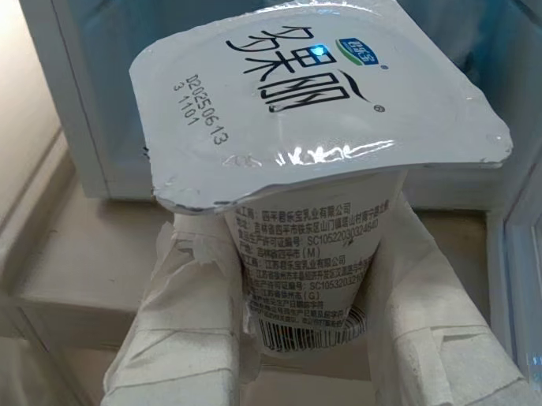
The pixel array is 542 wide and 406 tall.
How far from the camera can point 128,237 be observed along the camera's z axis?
0.432 meters

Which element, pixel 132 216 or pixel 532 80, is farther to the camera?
pixel 132 216

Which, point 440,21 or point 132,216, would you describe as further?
point 132,216

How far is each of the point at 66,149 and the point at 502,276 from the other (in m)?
0.385

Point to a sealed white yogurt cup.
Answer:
(311, 276)

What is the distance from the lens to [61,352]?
1.605ft

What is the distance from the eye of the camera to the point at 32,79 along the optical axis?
59.3 cm

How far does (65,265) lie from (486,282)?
13.39 inches

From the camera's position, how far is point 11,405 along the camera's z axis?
2.432 feet

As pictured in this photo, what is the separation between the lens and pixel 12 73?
60.2 cm

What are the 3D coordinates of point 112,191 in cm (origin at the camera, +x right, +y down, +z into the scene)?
(-13.9, -1.0, 44.0)

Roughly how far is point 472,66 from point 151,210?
282 mm

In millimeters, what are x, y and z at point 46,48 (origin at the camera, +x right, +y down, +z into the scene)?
(-152, -104, 342)

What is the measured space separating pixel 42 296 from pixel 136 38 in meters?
0.230

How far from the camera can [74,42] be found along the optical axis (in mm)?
341

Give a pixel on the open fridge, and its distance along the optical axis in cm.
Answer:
(61,78), 35.9 cm

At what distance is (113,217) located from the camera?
0.449 meters

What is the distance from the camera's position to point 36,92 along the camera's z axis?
573mm
